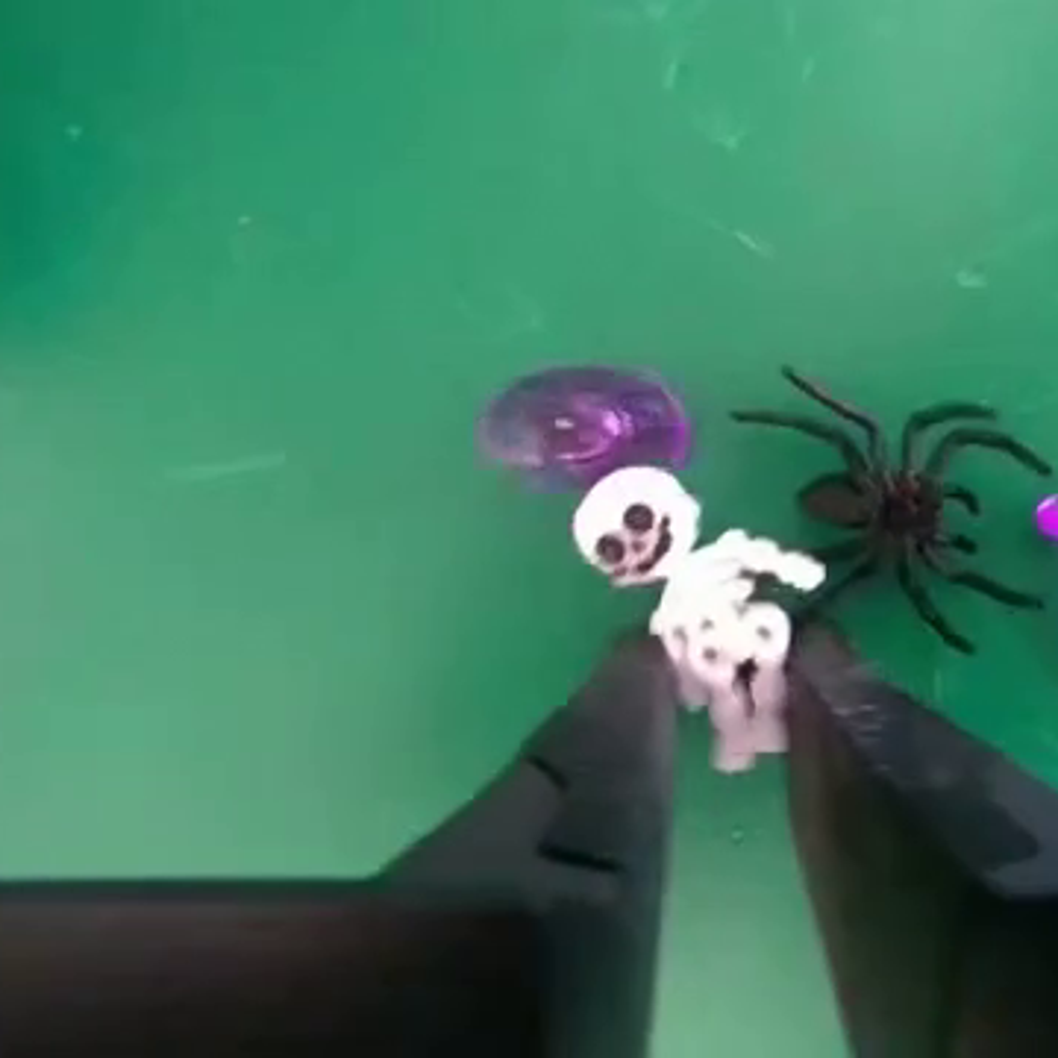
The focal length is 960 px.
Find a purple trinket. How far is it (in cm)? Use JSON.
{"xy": [580, 424], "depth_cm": 10.5}
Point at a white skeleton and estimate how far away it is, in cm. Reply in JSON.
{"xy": [724, 633], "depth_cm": 9.6}
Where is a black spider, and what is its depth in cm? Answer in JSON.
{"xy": [886, 501], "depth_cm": 10.0}
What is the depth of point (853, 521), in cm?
10.1
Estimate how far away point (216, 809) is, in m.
0.118
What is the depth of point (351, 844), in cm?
11.5
